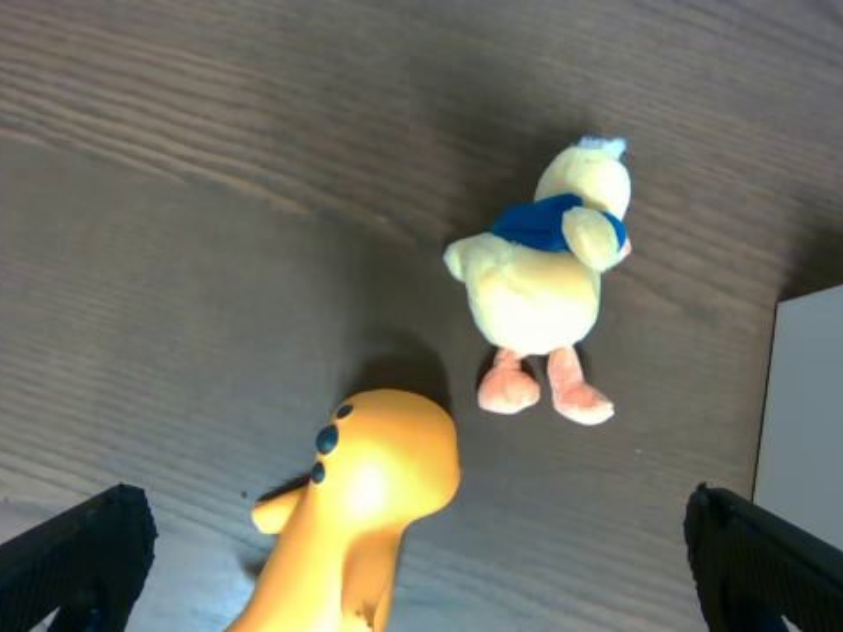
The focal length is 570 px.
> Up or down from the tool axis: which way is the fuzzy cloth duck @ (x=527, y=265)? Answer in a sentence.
In the end effector's frame, the vertical direction toward the fuzzy cloth duck @ (x=527, y=265) is down.
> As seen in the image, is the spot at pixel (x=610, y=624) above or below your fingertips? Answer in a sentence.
In the image, the spot at pixel (x=610, y=624) is below the fingertips.
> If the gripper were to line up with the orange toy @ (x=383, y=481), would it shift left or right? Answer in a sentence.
The lateral correction needed for the orange toy @ (x=383, y=481) is to the left.
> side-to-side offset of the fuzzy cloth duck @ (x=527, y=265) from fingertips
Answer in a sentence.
In the left-right direction, the fuzzy cloth duck @ (x=527, y=265) is displaced from the claw by 5.3 cm right.
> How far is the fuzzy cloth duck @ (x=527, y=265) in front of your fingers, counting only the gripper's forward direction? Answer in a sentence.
Counting only the direction the gripper points, the fuzzy cloth duck @ (x=527, y=265) is ahead of the jaw tips by 17.6 cm.
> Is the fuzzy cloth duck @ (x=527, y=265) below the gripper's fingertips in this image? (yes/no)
No.
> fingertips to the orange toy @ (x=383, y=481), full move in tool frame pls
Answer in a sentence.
The hand-frame displacement from the fingertips to the orange toy @ (x=383, y=481) is 1.2 cm left, 9.8 cm down and 11.7 cm forward.
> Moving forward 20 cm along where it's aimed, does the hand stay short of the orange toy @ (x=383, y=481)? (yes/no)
No
